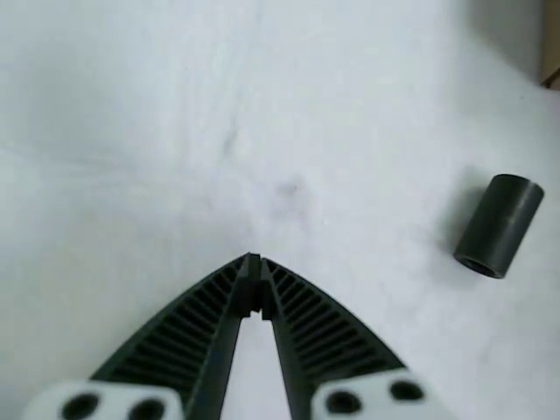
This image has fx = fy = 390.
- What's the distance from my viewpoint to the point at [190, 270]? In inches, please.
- Around 6 in
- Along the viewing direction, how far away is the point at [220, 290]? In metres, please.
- Around 0.11 m
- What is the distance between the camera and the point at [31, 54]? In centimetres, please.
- Around 17 cm
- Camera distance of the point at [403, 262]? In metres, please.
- Around 0.15 m
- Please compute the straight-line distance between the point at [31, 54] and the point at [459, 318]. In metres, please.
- Around 0.20 m
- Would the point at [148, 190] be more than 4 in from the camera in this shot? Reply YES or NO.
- YES
